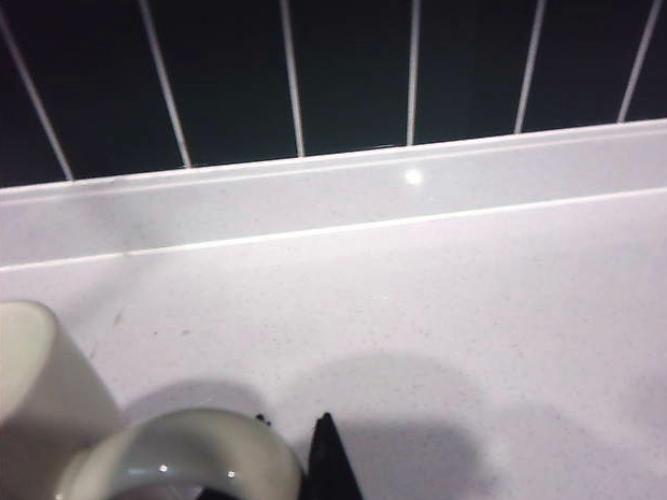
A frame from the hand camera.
1. distance from camera to the point at (558, 398) (centimeters)? Return JSON.
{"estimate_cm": 24.4}
2. Identify whichever of the point at (471, 357) and the point at (360, 129) lies farther from the camera. Return JSON.
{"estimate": "point at (360, 129)"}
3. From this vantage point, how far off is the point at (186, 304) (centimeters)? Return JSON.
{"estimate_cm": 31.6}
4. How far do you reckon the point at (186, 304) is from the point at (471, 357) (centimeters)? Return JSON.
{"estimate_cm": 17.8}
5. Has the point at (171, 387) got more than 40 cm of space between it and the camera? Return JSON.
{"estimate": false}
6. Estimate how far from the lens the point at (285, 312) is. Give it in centimeters. Return JSON.
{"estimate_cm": 30.4}
7. Where along the depth axis is the point at (626, 416), counting from the camera (centimeters)? Return JSON.
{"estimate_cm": 23.3}
